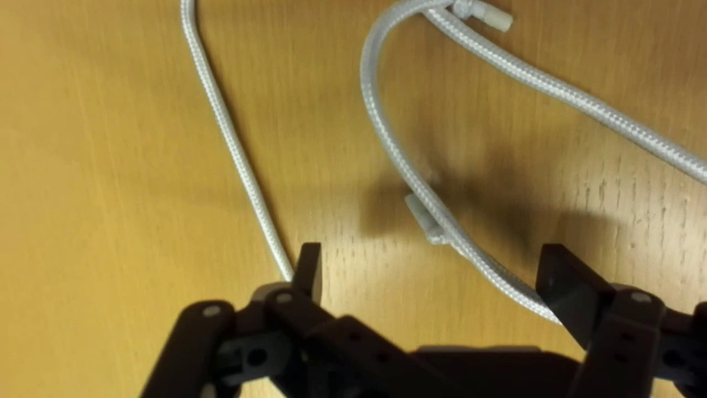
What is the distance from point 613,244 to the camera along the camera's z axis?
0.160m

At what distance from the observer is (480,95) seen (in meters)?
0.164

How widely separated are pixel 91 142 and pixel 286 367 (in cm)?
19.6

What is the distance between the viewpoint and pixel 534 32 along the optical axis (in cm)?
15.4

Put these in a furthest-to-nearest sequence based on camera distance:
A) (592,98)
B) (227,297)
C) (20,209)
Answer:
(20,209) → (227,297) → (592,98)

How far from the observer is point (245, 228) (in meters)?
0.213

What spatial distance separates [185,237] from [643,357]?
0.692 feet

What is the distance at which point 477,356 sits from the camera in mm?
93

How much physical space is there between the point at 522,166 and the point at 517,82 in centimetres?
3.3

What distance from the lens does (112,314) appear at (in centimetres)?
25.7

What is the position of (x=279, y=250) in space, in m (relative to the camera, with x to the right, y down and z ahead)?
(-0.038, 0.025, 0.205)

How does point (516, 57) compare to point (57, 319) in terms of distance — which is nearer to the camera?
point (516, 57)

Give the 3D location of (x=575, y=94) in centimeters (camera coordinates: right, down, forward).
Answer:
(8.3, -4.0, 15.2)

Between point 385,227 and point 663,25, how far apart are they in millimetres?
128

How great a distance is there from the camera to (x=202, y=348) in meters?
0.092

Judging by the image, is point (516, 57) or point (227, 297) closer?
point (516, 57)

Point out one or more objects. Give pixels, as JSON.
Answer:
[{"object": "string", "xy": [563, 91]}]

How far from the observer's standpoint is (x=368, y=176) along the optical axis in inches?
7.33
